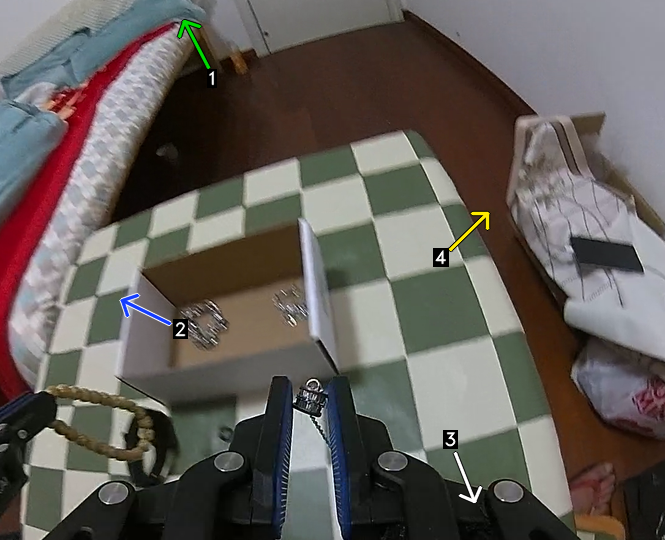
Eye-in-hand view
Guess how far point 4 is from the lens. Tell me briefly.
0.937 metres, roughly.
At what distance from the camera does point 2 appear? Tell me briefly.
Roughly 0.423 metres.
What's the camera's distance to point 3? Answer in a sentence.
It's roughly 0.062 metres from the lens.
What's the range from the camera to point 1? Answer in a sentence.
That's 1.444 metres.
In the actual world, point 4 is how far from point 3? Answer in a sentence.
I'd say 0.974 metres.
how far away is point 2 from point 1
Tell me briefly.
Around 1.677 metres.
